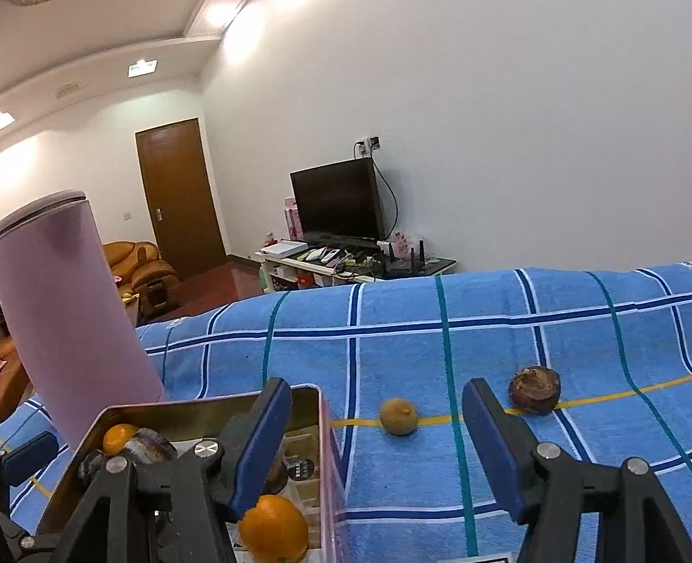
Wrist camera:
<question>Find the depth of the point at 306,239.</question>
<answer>90.3 inches.</answer>
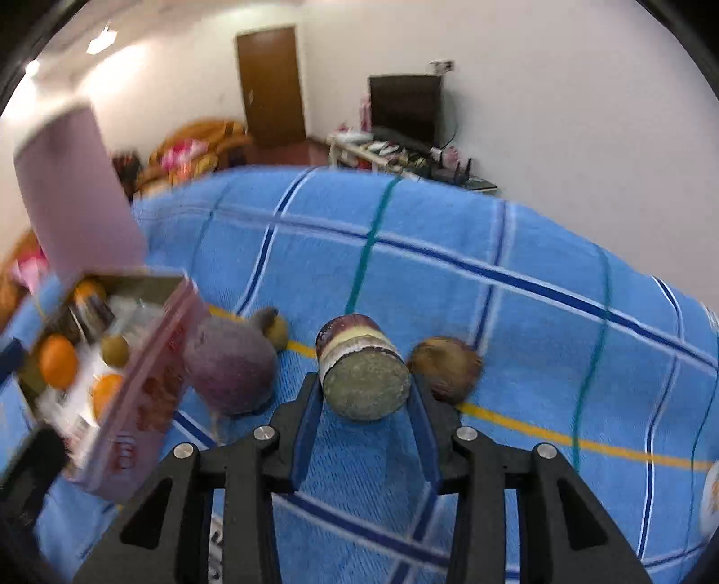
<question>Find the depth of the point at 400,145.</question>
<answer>61.4 inches.</answer>
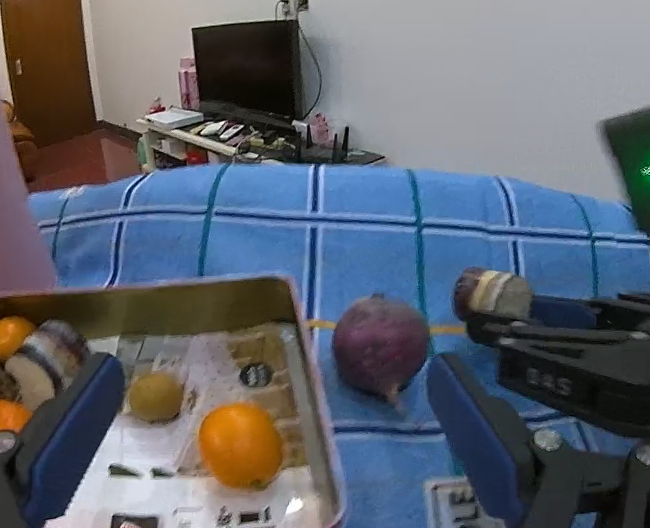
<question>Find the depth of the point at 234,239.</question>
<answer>11.4 inches.</answer>
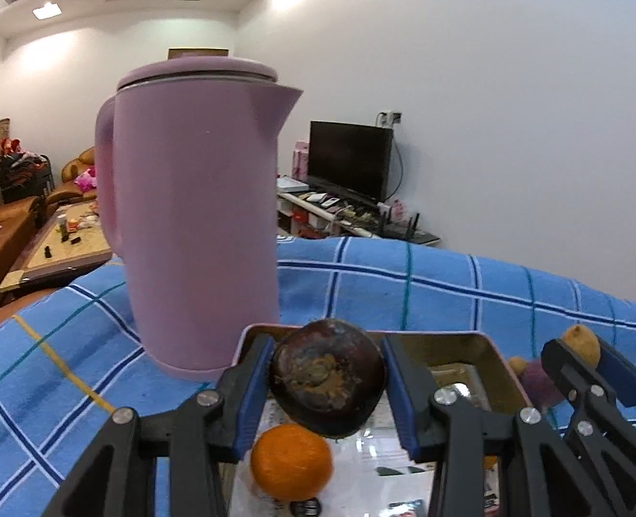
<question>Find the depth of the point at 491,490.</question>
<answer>4.9 inches.</answer>
